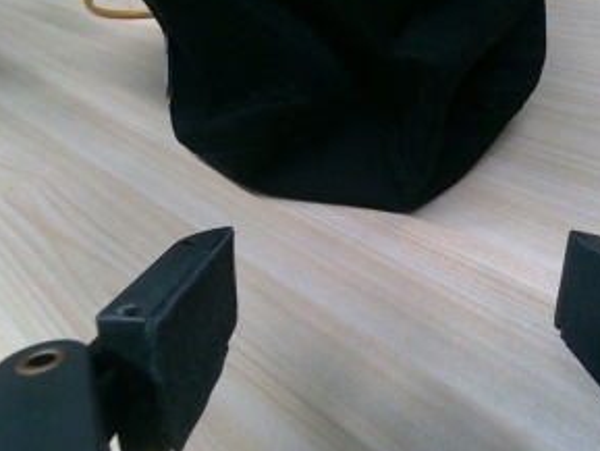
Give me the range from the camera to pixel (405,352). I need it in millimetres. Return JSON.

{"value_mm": 138}

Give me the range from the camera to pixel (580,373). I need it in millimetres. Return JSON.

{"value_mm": 122}

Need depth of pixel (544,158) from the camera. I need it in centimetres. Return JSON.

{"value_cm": 18.1}

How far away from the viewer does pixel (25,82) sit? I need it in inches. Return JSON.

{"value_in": 12.6}

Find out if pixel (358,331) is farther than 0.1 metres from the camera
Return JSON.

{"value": true}

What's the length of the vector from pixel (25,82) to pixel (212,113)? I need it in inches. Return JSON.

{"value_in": 7.9}

